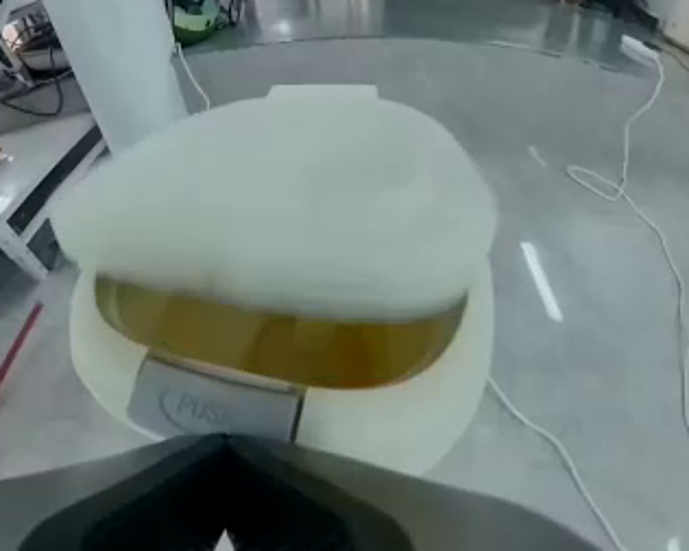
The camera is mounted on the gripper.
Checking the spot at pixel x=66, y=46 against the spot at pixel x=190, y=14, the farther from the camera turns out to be the spot at pixel x=190, y=14.
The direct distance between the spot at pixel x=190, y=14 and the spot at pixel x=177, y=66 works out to 16.1 cm.
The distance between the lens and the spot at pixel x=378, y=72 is 78.8 cm.
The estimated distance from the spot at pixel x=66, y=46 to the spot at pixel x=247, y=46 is 45.7 cm.
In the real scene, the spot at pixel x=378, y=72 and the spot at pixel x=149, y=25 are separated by 59.5 cm, point to point.
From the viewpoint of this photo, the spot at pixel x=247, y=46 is 71.2 cm away.
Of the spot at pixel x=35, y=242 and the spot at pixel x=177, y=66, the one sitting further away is the spot at pixel x=177, y=66.
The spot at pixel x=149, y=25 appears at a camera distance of 58.9 cm.
